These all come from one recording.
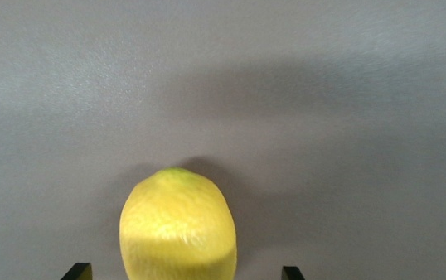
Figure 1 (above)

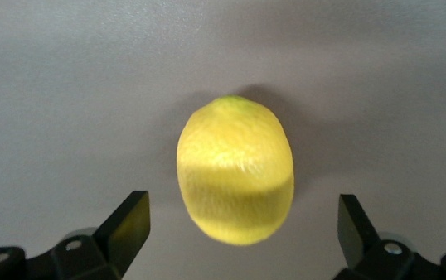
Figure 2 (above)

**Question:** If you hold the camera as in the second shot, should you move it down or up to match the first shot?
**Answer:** Up

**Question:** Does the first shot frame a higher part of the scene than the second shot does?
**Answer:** Yes

